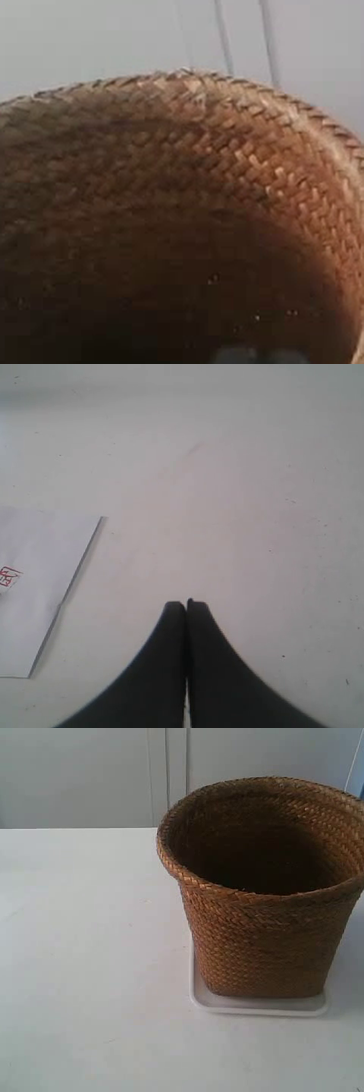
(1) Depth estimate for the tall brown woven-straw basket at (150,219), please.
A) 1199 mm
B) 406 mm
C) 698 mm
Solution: B
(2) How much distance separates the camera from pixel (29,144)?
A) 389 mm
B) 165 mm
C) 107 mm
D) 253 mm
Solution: A
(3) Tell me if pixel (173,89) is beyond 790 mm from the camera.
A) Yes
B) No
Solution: B
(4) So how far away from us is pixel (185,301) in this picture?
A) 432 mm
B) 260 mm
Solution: A
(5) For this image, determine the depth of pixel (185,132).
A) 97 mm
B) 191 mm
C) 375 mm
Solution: C
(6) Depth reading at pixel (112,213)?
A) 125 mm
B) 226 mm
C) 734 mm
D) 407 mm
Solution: D
